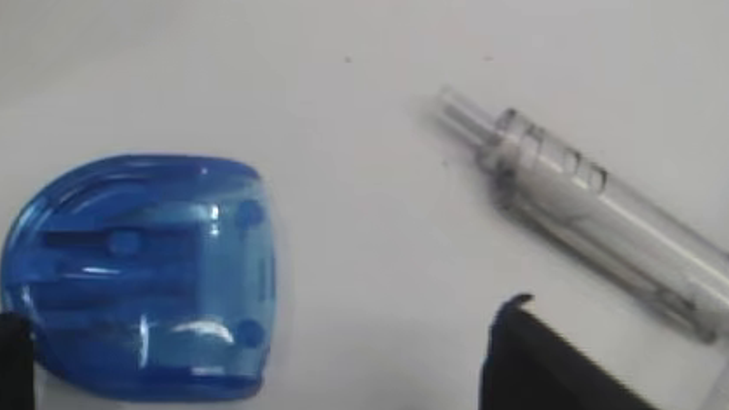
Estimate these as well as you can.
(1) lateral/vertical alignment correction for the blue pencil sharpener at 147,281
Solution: left: 0.6 inches and up: 0.4 inches
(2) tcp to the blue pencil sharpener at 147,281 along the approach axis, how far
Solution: 0.4 inches
